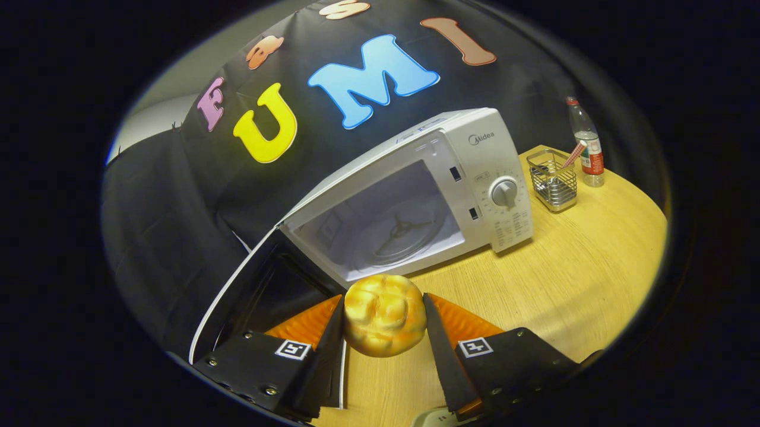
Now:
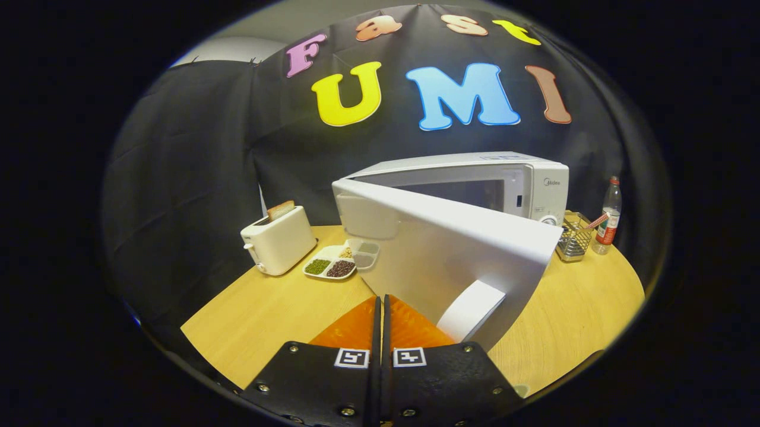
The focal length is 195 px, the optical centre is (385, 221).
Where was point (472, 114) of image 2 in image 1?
[388, 92]
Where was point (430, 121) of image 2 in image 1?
[352, 117]
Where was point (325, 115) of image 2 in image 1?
[258, 155]
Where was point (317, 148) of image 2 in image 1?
[268, 187]
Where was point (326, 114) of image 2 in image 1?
[258, 153]
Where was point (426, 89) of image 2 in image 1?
[332, 88]
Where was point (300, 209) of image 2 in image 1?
hidden
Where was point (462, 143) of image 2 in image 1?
[393, 125]
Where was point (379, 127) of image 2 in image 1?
[309, 145]
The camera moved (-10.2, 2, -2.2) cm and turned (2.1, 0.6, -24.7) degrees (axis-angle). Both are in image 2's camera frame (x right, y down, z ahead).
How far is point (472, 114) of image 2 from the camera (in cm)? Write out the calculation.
In image 1: (388, 92)
Lens distortion: too large to triangulate
Depth ≈ 49.3 cm
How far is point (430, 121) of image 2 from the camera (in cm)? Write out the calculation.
In image 1: (352, 117)
Lens distortion: too large to triangulate
Depth ≈ 55.2 cm
